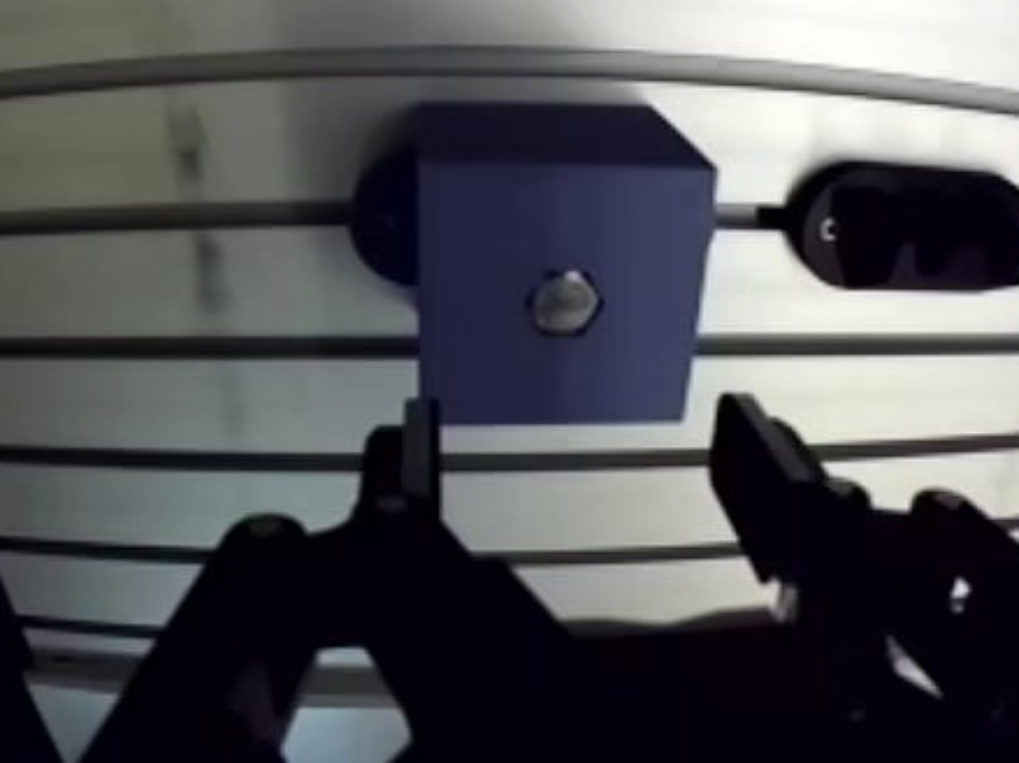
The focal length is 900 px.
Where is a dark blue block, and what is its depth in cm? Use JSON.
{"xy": [562, 184], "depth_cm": 21.2}
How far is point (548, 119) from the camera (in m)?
0.252
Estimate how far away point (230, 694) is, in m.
0.095
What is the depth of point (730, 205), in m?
0.294
